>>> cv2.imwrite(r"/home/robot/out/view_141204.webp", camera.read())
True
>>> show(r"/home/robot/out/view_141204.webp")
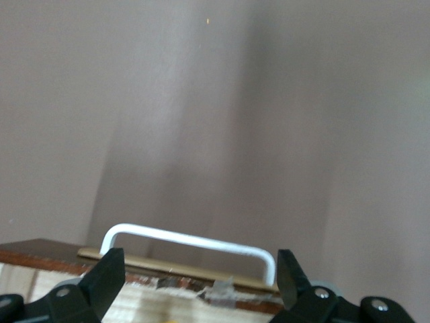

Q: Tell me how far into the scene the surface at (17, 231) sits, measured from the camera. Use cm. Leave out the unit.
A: 37.4
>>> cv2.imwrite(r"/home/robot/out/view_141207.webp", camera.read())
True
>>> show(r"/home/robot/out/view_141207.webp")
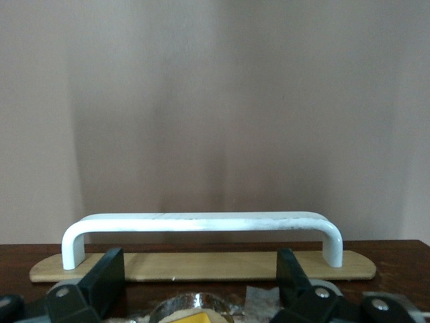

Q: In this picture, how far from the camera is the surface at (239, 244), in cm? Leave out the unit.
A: 21.7
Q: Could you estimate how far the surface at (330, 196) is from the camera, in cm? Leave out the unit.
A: 30.2
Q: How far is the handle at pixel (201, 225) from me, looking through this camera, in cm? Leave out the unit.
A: 17.2
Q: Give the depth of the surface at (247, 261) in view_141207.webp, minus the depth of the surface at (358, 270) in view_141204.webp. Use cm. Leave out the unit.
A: -21.5
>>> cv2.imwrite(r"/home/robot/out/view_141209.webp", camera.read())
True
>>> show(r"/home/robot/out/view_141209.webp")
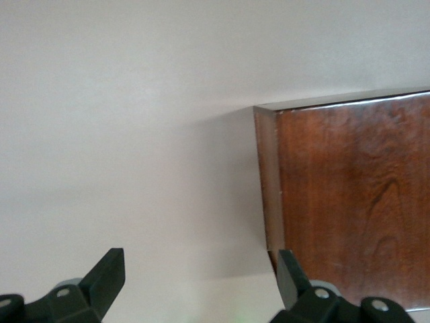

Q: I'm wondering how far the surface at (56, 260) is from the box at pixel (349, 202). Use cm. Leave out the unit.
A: 66.5
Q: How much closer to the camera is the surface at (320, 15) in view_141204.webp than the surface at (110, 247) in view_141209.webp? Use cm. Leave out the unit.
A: 18.0
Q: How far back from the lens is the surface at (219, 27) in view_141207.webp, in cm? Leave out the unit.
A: 26.5
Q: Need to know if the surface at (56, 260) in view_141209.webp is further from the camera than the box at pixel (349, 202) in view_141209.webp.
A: Yes
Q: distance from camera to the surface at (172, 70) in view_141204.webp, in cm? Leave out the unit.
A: 41.8
